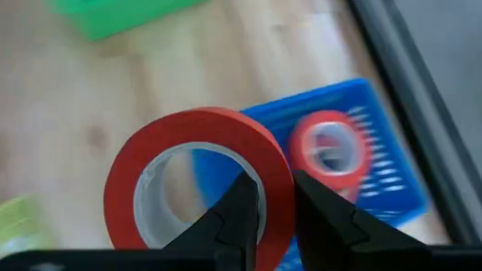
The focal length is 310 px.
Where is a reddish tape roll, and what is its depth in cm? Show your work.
Pixel: (309, 139)
Edge pixels: (296, 125), (368, 170)
Span in pixels = √((368 − 296)² + (170 − 125)²) = 85 px
Physical span ≈ 6.3 cm
Depth = focal length × physical span ÷ span in pixels = 310 × 6.3 ÷ 85 = 23.0 cm
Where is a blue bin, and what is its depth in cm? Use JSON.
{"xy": [392, 198], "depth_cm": 24.2}
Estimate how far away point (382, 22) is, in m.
0.335
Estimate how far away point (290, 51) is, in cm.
30.6
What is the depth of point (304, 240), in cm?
9.0
